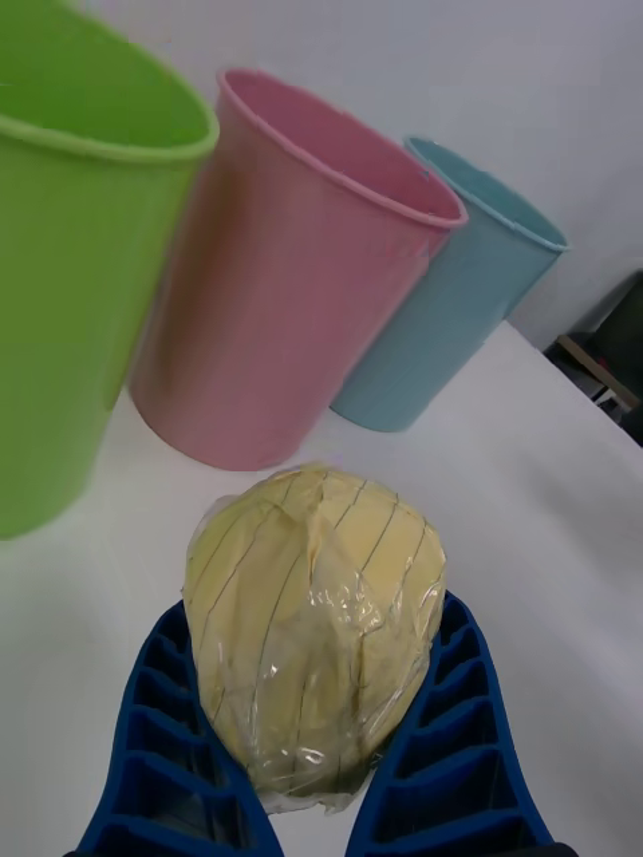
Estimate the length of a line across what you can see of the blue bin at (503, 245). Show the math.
Real size: about 22.3 cm
Edge pixels: (428, 403), (491, 176)
Size in pixels = sqrt((491 - 428)^2 + (403 - 176)^2) = 236 px
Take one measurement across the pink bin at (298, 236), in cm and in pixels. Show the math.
Real size: about 26.4 cm
Edge pixels: (143, 417), (361, 123)
Size in pixels = sqrt((361 - 143)^2 + (417 - 123)^2) = 366 px
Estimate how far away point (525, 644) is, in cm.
40.6
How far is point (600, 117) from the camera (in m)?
0.75
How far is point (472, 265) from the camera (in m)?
0.39
